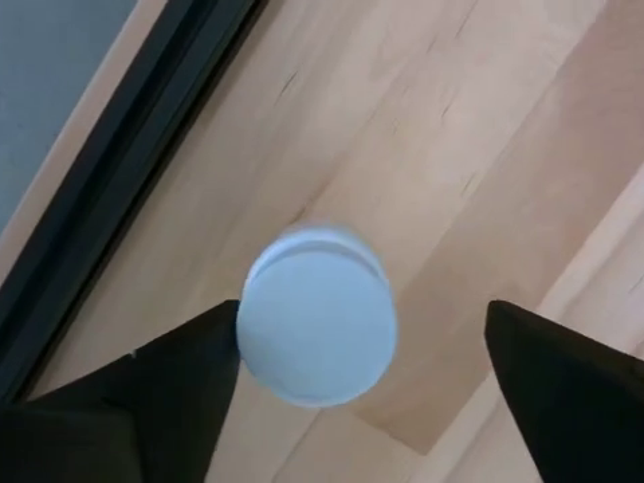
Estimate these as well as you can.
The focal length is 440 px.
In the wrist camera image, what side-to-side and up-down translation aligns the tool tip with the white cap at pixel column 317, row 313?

1.2 cm to the left / 1.1 cm up

